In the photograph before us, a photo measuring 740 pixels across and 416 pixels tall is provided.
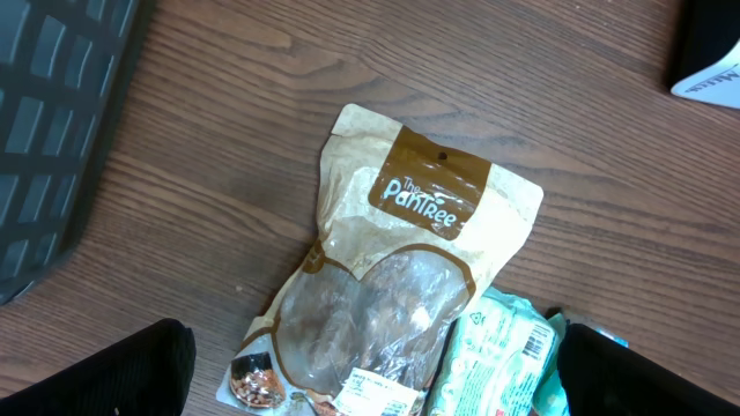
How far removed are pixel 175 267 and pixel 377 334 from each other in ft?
0.503

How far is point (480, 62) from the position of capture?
279 mm

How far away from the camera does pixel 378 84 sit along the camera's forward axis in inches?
10.78

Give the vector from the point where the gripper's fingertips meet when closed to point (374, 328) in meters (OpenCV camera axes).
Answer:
(0.003, 0.044, 0.148)

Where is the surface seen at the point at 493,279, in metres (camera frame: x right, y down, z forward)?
(0.094, 0.054, 0.290)

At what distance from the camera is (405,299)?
0.248 metres

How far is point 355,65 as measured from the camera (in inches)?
10.70

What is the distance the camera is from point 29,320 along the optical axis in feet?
0.870

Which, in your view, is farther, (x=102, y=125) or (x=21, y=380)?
(x=21, y=380)

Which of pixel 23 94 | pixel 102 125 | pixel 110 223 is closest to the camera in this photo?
pixel 23 94

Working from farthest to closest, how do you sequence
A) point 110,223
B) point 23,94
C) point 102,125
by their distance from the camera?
point 110,223, point 102,125, point 23,94

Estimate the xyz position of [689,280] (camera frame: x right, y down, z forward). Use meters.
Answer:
(0.259, 0.058, 0.302)

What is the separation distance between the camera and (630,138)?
0.291 m

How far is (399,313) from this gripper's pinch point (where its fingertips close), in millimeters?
158

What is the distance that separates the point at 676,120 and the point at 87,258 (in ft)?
1.500

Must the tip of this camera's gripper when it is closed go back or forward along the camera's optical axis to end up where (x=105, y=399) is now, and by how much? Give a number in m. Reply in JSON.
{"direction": "back", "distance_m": 0.027}

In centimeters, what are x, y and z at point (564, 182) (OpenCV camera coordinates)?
(15.0, -2.1, 28.9)

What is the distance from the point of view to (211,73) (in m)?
0.265

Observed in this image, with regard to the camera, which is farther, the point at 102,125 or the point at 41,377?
the point at 41,377

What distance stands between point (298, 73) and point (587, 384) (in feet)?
0.826

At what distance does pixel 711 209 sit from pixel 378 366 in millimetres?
294

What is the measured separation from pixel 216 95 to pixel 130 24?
0.063 meters

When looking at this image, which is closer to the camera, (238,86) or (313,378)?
(313,378)

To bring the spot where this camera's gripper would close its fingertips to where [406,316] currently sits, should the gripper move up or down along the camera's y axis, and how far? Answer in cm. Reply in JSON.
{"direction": "down", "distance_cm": 3.7}

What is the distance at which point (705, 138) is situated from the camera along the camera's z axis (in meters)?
0.296

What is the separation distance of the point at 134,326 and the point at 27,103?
0.170 metres

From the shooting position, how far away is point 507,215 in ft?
0.851
